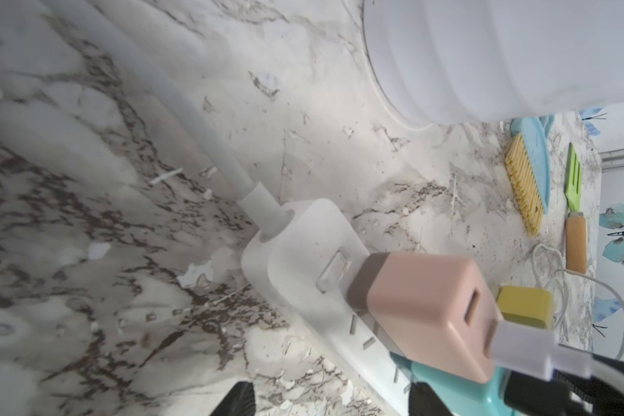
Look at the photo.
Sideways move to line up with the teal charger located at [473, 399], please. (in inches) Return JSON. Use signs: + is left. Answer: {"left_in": -2.1}
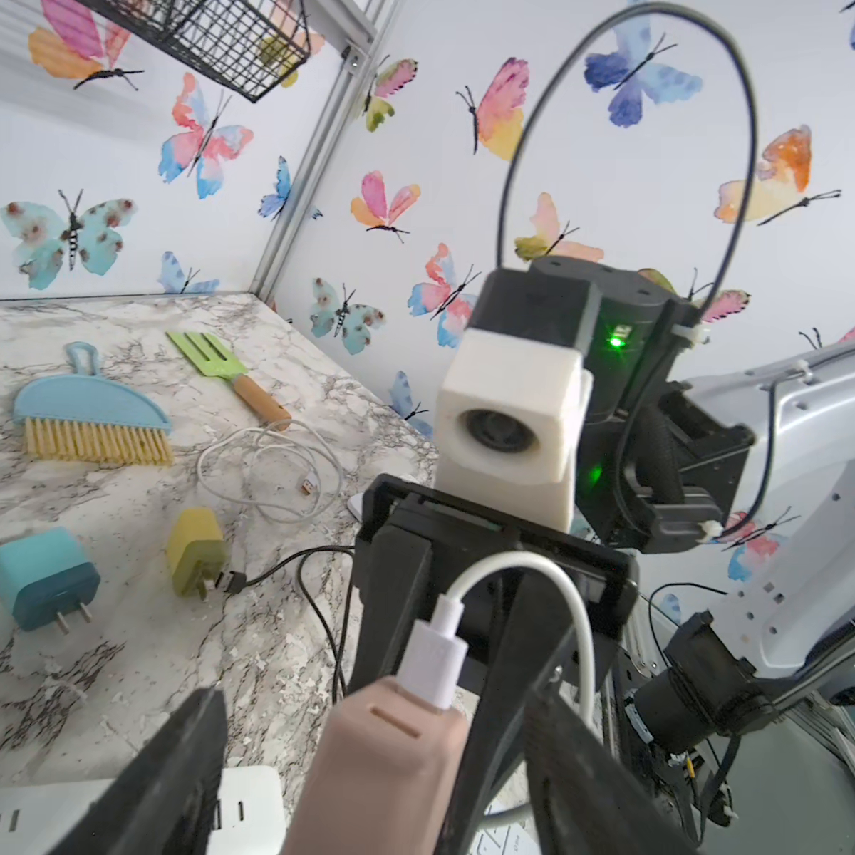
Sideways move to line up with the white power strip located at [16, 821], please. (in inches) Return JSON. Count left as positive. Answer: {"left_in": 6.0}
